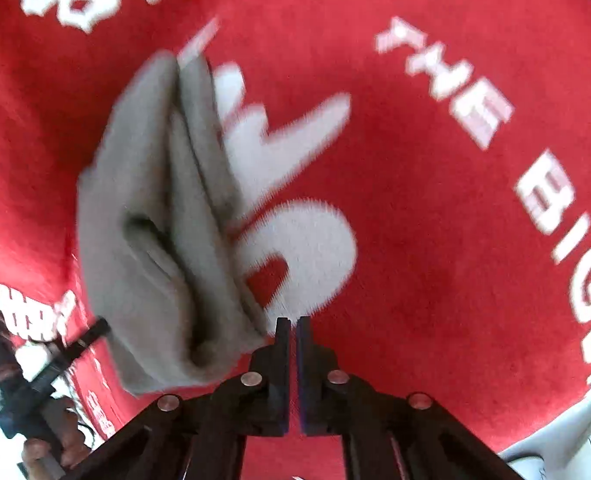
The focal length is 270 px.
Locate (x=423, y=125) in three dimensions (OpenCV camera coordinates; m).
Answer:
(0.065, -0.059, 0.115)

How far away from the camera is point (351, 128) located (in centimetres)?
13.3

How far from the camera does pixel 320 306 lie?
0.459 feet

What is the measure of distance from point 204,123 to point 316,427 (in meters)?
0.190

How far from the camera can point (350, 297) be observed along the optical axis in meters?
0.133

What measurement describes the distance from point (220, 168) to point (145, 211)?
2.27 inches

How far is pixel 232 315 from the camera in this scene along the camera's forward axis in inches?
5.81

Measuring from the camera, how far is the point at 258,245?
159 millimetres

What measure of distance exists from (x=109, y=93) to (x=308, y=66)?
9.40 inches

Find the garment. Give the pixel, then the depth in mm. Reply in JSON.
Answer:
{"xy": [166, 232], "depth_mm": 163}

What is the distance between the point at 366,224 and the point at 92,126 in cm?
33.1

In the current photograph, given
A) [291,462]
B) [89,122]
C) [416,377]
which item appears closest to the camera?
[416,377]

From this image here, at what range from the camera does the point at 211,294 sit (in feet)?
0.497

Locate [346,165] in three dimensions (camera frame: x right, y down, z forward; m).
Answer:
(0.027, -0.039, 0.134)

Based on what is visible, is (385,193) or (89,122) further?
(89,122)

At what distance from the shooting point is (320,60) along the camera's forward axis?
141 millimetres

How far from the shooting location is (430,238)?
0.114m

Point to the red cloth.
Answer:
(448, 245)
